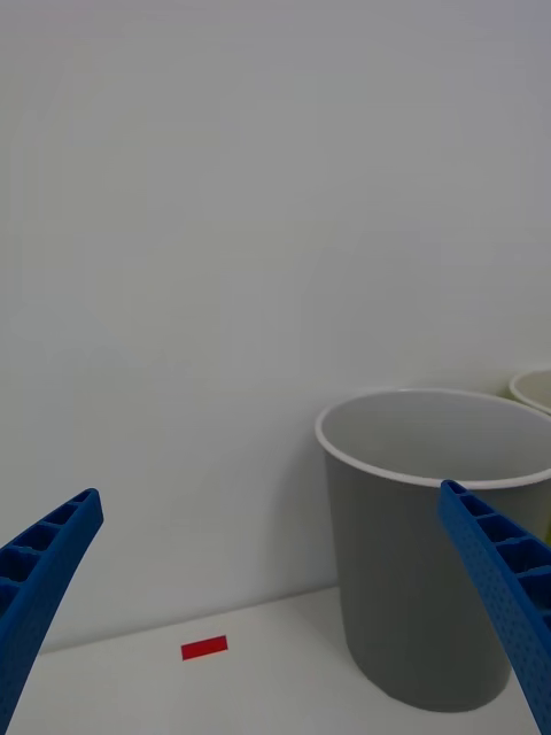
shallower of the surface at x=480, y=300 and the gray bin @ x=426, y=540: the gray bin @ x=426, y=540
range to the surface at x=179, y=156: 38.2cm
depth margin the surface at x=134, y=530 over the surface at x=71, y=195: 8.6cm
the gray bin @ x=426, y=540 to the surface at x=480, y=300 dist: 28.6cm
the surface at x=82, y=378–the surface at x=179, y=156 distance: 21.2cm
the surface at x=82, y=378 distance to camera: 40.6cm
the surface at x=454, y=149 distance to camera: 44.6cm
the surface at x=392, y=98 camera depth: 41.9cm
